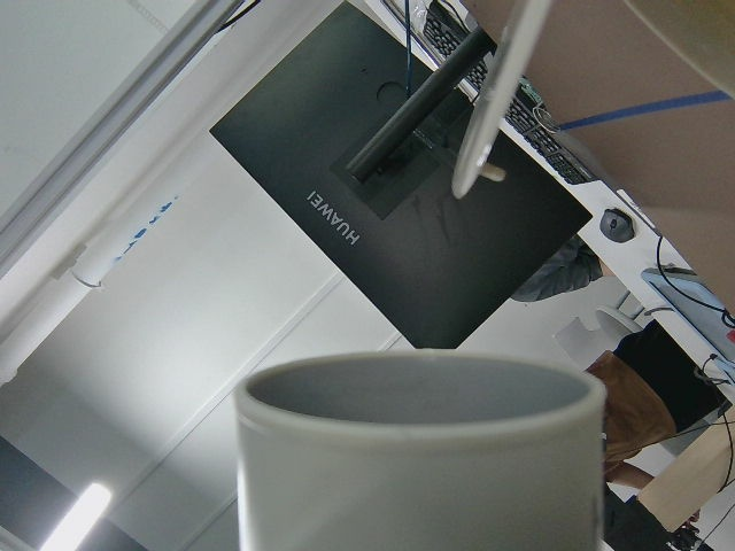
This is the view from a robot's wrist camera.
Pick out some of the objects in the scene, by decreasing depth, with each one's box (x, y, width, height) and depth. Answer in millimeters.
1. black computer mouse: [599, 208, 36, 35], 1062 mm
2. black keyboard: [382, 0, 215, 185], 991 mm
3. black monitor: [211, 2, 379, 346], 774 mm

